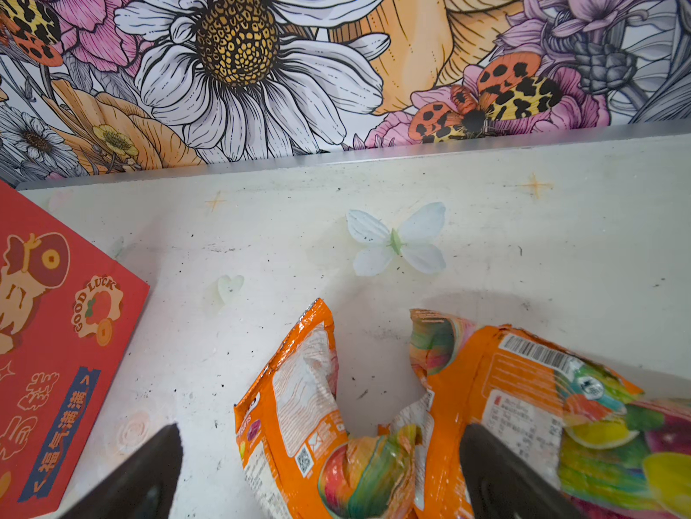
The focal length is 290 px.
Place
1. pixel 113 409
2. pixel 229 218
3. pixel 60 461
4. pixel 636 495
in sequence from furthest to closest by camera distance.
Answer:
1. pixel 229 218
2. pixel 113 409
3. pixel 60 461
4. pixel 636 495

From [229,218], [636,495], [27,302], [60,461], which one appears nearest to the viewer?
[636,495]

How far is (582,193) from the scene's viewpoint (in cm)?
29.8

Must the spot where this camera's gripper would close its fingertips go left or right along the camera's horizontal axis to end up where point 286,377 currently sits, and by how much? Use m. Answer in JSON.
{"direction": "left", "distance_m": 0.033}

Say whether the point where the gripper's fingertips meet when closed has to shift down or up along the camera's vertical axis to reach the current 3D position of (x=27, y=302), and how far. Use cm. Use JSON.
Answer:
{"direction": "up", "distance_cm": 2.6}

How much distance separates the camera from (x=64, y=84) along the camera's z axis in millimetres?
376

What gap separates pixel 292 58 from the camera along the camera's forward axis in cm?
32.4

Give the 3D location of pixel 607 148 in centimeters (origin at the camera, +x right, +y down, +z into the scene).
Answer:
(25.7, -10.2, 31.8)

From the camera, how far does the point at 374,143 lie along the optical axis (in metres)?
0.40

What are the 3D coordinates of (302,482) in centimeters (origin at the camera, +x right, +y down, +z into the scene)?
(-2.4, 11.5, 15.3)

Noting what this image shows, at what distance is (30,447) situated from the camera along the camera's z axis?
0.20 m

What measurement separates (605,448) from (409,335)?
0.13m

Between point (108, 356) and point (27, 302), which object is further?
point (108, 356)

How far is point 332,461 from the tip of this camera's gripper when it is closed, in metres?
0.07

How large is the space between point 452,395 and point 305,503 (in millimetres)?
101

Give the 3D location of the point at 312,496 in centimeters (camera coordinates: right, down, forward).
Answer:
(-1.8, 12.0, 15.0)

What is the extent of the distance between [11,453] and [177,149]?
398 mm

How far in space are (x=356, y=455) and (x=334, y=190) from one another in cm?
27.4

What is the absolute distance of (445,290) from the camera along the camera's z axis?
27.2cm

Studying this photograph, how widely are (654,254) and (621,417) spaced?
0.16 metres

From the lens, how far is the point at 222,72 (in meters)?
0.34

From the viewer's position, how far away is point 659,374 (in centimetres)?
21.6

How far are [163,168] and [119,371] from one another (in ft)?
1.11

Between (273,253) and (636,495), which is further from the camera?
(273,253)

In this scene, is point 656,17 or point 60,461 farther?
point 656,17

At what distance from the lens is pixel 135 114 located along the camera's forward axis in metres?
0.40

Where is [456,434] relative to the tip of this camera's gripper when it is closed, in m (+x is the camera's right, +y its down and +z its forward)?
(0.072, 0.039, 0.077)
